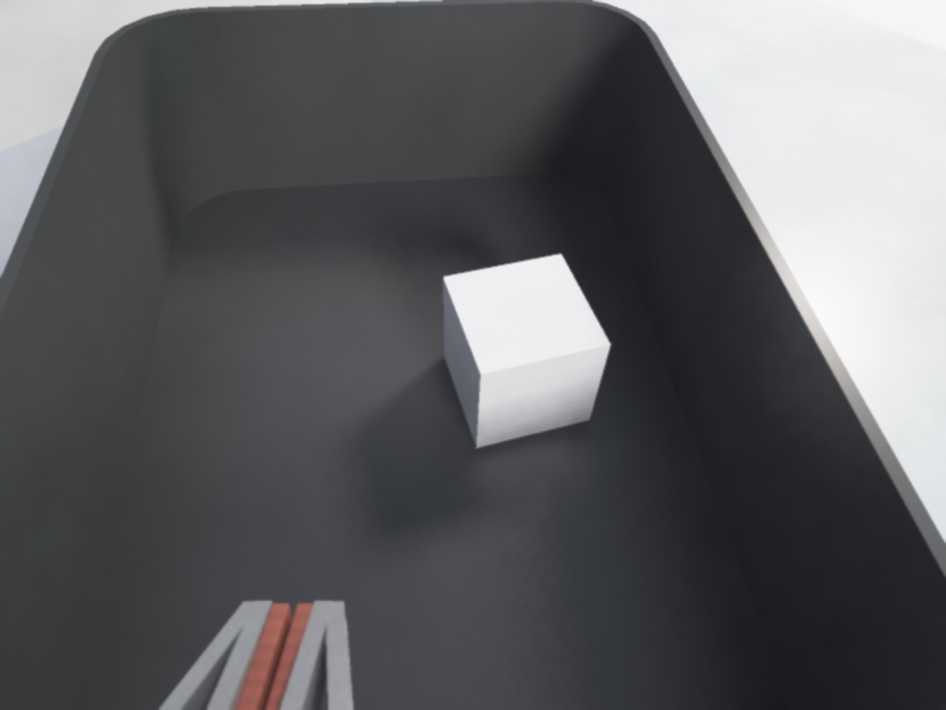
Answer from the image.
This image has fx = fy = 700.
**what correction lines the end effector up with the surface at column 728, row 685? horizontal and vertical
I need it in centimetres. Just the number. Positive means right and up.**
(8.0, -6.9)

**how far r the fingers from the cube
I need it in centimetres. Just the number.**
9.9

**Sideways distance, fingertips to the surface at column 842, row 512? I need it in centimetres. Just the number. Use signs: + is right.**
9.1

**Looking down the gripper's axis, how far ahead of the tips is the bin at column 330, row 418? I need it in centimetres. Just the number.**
10.7

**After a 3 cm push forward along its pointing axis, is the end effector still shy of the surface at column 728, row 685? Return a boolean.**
True

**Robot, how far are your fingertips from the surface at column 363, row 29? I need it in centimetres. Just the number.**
19.1

